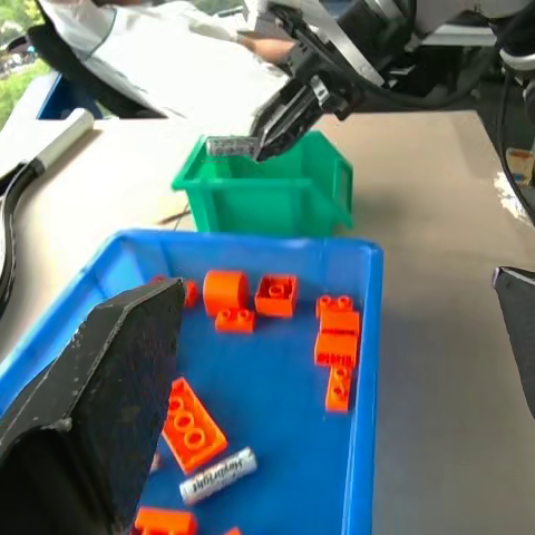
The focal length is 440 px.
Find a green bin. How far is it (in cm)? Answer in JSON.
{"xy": [294, 194], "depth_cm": 37.2}
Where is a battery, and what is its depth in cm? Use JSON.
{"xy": [235, 467], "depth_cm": 24.6}
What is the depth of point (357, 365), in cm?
30.2
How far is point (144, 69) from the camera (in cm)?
93.6
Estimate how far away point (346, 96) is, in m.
0.30
